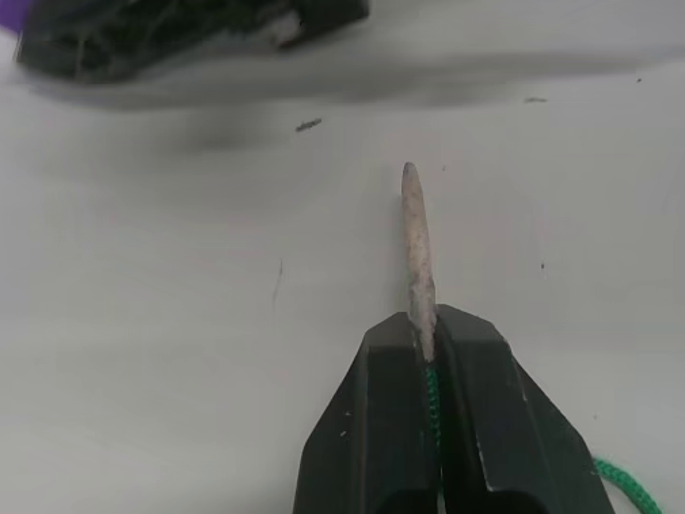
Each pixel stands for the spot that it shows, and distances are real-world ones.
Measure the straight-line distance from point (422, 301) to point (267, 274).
50 mm
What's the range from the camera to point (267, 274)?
131 mm
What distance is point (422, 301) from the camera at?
93 mm
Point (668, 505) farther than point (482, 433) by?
29 mm
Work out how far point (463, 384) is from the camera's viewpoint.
68 mm
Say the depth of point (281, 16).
148 mm
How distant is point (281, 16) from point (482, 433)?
127 mm
